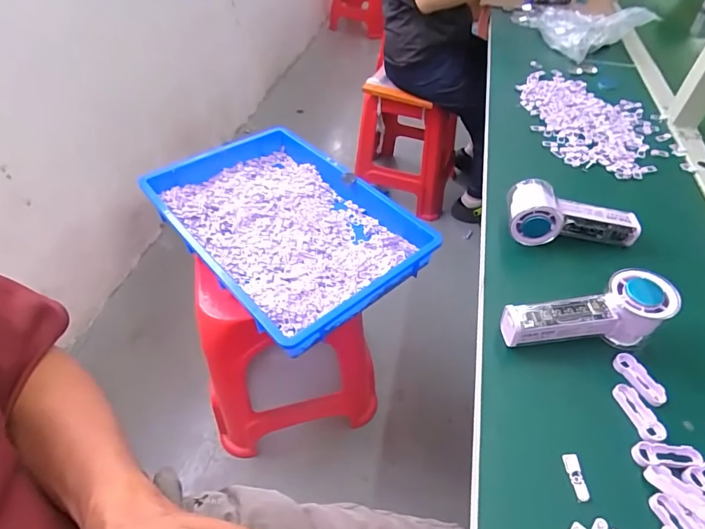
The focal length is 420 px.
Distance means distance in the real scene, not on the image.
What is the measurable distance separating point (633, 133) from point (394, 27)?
732 millimetres

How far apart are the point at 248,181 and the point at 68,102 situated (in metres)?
0.531

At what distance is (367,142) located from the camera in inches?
57.28

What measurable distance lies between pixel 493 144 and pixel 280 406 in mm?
681

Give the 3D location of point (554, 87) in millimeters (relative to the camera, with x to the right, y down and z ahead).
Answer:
(369, -322, 751)

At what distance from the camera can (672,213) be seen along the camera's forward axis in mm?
528

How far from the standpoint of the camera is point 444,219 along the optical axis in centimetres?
156.6

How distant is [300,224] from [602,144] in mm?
548

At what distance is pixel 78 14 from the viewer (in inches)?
41.89

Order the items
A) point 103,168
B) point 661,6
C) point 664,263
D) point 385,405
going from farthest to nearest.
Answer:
point 661,6 > point 103,168 > point 385,405 > point 664,263

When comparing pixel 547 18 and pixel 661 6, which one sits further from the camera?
pixel 661 6

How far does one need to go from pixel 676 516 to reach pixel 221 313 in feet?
2.156

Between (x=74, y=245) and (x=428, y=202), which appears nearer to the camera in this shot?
(x=74, y=245)

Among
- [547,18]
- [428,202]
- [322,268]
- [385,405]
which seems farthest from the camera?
[428,202]

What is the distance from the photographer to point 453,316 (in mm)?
1365

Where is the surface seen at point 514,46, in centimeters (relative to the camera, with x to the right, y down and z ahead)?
(36.4, -48.9, 93.0)

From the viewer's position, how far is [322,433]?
3.616ft

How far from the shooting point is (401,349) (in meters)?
1.430

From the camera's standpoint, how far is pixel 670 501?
0.309 metres

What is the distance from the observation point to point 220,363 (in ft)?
2.756

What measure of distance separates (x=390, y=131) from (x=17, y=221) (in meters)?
1.218

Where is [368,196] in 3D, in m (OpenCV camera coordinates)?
(0.036, -0.143, 0.892)
